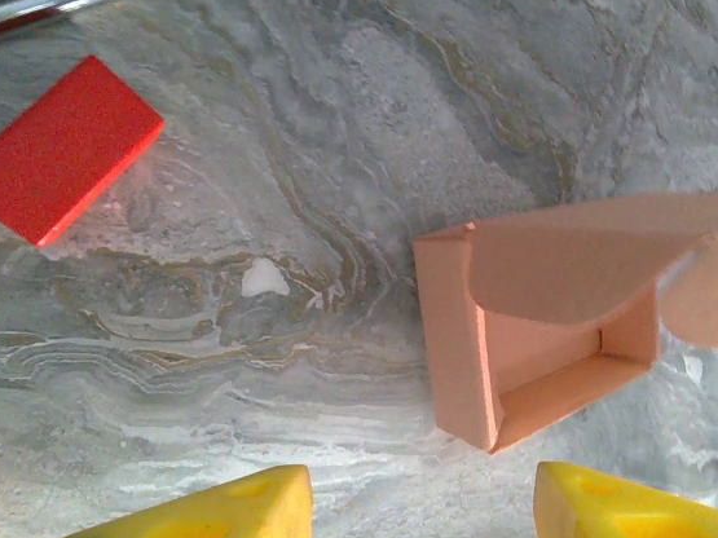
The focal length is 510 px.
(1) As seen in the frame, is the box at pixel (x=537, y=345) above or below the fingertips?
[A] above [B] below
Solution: A
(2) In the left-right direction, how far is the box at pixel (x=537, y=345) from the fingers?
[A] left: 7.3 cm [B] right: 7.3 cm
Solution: B
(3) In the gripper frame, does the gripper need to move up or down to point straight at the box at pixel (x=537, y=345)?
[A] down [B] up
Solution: A
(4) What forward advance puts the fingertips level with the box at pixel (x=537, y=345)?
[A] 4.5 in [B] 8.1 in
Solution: B
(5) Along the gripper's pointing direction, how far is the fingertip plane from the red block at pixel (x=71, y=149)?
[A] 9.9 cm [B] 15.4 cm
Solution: A
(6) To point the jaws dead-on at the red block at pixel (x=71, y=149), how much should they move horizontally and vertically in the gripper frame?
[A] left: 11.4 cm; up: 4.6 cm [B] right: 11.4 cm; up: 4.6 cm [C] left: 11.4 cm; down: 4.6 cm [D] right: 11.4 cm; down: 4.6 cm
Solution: A
